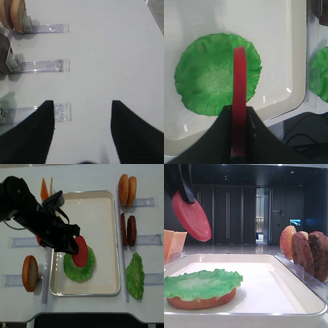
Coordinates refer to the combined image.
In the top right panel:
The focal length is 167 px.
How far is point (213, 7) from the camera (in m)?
0.22
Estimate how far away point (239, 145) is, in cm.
9.8
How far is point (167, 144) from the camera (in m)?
0.25
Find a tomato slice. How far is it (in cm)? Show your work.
Location: (239, 82)
Opposite edges: (238, 155), (240, 47)
Apparent size = sqrt((240 - 238)^2 + (155 - 47)^2) = 108 px
Physical size ≈ 6.7 cm
Distance = focal length * physical size / apparent size = 167 * 6.7 / 108 = 10.4 cm
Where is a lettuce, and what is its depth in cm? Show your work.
Location: (209, 78)
Opposite edges: (177, 91), (258, 53)
Apparent size = sqrt((258 - 177)^2 + (91 - 53)^2) = 89 px
Physical size ≈ 12.1 cm
Distance = focal length * physical size / apparent size = 167 * 12.1 / 89 = 22.7 cm
